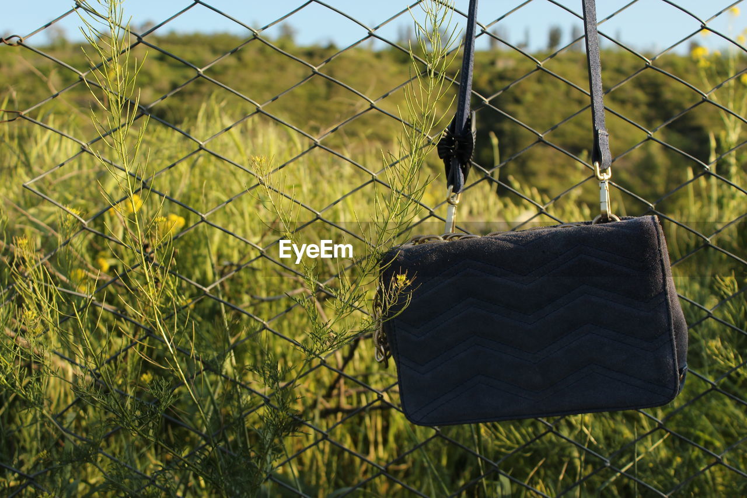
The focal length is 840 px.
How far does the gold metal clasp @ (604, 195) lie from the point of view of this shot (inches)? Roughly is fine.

Approximately 25 in.

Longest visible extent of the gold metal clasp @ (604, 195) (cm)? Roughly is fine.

Approximately 5 cm.

